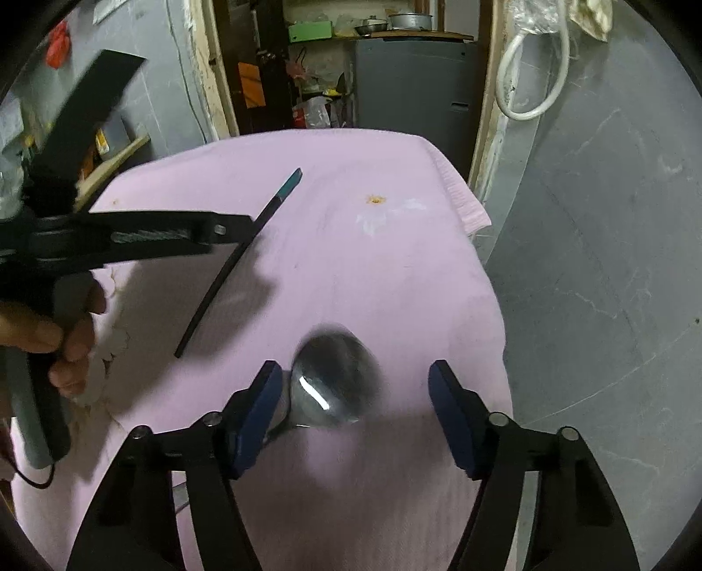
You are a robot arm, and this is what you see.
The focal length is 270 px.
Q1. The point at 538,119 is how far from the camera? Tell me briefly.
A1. Its depth is about 17.9 inches.

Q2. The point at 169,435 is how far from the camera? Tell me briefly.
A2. Its depth is about 2.5 inches.

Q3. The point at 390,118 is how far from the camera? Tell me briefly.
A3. Its depth is about 32.6 inches.

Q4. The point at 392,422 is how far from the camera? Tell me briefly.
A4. Its depth is about 4.4 inches.

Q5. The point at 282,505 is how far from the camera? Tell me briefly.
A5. Its depth is about 3.6 inches.

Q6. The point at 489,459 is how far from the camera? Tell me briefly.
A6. Its depth is about 2.4 inches.

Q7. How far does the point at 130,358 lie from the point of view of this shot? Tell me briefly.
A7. The camera is 5.2 inches from the point at 130,358.

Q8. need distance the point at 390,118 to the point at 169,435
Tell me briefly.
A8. About 41.3 inches, straight-line.

